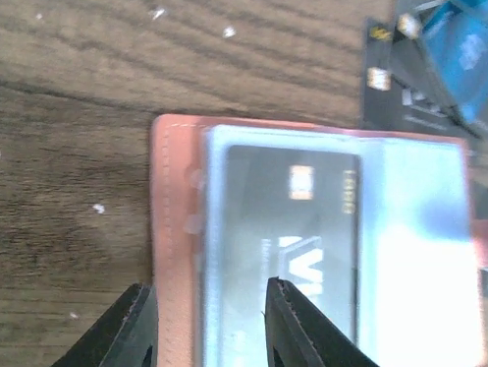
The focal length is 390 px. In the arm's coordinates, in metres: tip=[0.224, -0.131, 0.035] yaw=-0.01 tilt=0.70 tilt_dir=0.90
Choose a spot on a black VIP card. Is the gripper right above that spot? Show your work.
Black VIP card: at (290, 212)
Where the gripper would land: (181, 288)
Error right in the image ≈ 0.034 m
Error up in the image ≈ 0.021 m
Image right, in the arm's axes = (cos(yaw), sin(yaw)) = (cos(-0.01), sin(-0.01)) = (1.000, -0.010)
Image up, in the arm's axes = (-sin(yaw), cos(yaw)) = (0.010, 1.000)
Move = error right · image right + error up · image up = 0.034 · (1.000, -0.010) + 0.021 · (0.010, 1.000) = (0.034, 0.021) m
New position = tip + move = (0.224, -0.131) + (0.034, 0.021) = (0.258, -0.110) m
Length of the move = √(0.034² + 0.021²) = 0.040 m
Lined up (within 0.02 m)? 0.040 ≥ 0.02, so no
